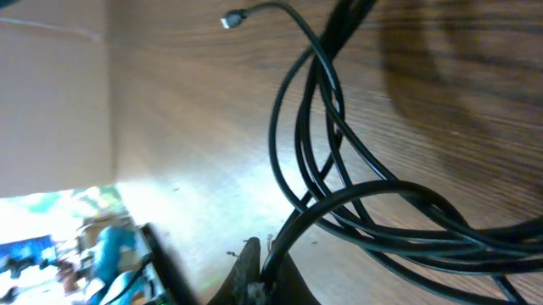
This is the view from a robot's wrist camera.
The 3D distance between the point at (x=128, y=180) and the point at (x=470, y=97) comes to 638 millimetres.
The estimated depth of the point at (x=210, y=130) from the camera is 281 millimetres.
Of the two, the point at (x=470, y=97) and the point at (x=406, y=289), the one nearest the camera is the point at (x=470, y=97).
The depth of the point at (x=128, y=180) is 605 millimetres.
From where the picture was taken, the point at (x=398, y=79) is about 129 millimetres away.
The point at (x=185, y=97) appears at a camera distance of 324 millimetres.
